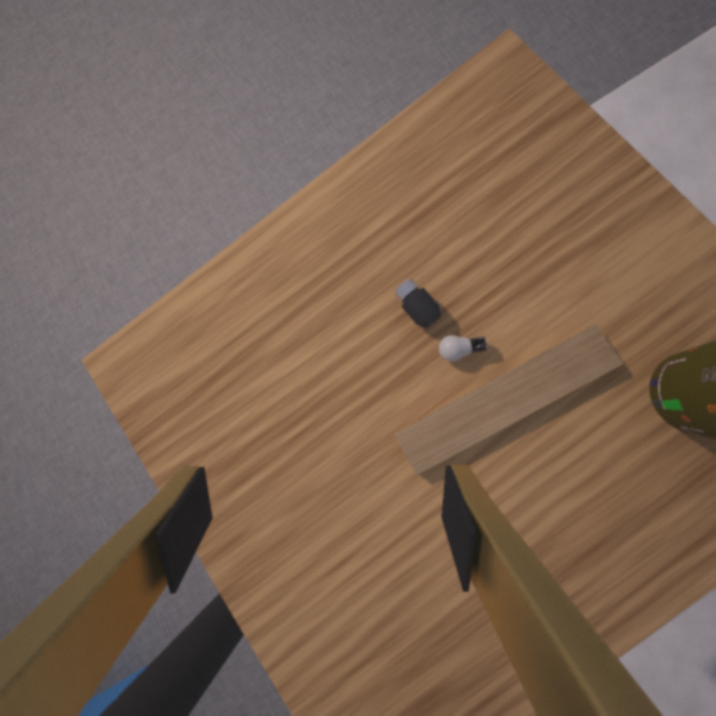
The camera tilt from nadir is 10 deg.
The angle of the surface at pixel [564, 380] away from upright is 90 deg.
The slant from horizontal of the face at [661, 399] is 84 deg.
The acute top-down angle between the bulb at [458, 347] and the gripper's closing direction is 7 deg.
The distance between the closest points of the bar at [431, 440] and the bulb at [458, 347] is 2 centimetres.
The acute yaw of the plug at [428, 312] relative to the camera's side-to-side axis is 52 deg.
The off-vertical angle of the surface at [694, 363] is 5 deg.
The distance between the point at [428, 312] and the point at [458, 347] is 3 centimetres.
